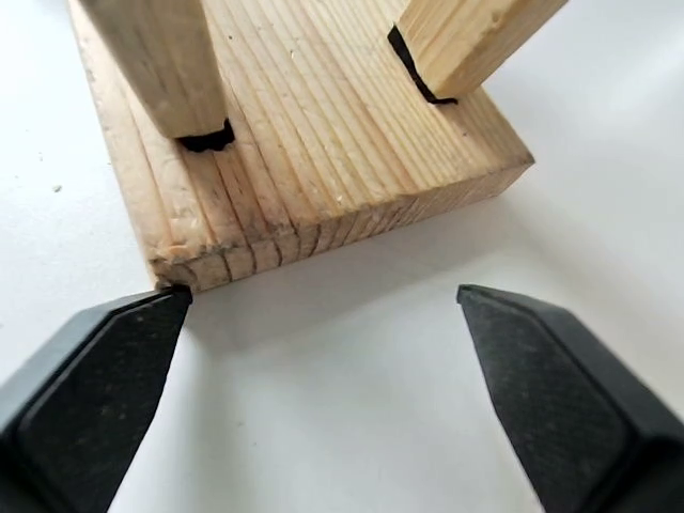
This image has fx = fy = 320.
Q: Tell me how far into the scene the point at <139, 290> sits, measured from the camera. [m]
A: 0.102
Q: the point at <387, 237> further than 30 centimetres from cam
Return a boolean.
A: false
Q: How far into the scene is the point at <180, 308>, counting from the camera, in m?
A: 0.087
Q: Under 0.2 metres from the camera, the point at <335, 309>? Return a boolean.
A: true
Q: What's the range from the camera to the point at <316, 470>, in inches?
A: 3.7
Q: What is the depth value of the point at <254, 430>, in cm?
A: 9.5
